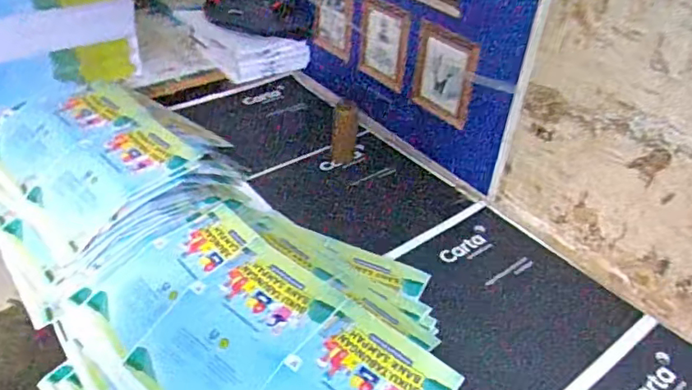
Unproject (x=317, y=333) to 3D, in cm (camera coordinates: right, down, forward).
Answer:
(-3.1, 15.1, 58.9)

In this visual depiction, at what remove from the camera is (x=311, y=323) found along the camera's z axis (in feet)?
1.961

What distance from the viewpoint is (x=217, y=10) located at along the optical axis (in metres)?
1.220

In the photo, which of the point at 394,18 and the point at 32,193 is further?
the point at 394,18

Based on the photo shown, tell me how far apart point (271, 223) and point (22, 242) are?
33.5cm

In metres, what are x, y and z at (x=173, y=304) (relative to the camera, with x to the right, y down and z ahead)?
(-0.200, 0.127, 0.625)

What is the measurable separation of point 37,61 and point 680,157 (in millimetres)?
1064

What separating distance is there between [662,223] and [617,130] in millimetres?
126

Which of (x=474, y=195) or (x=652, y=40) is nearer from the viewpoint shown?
(x=652, y=40)

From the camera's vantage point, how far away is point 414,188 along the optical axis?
90.5 cm

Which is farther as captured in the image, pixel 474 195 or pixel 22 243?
pixel 474 195

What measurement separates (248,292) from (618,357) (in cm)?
44.3

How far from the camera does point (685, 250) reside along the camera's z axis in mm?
650

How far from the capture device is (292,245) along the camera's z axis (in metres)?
0.734

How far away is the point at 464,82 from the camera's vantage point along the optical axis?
85.0 cm

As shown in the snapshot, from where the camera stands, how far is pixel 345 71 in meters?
1.078

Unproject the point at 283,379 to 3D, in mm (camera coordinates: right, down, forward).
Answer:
(-64, 188, 551)

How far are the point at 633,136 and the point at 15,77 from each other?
1043 mm

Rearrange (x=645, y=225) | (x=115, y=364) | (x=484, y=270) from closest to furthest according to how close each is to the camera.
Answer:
(x=115, y=364) < (x=645, y=225) < (x=484, y=270)

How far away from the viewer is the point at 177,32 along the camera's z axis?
1256 millimetres

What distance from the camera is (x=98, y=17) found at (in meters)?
1.021

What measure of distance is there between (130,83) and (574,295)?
3.045 ft

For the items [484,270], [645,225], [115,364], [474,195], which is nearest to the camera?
[115,364]
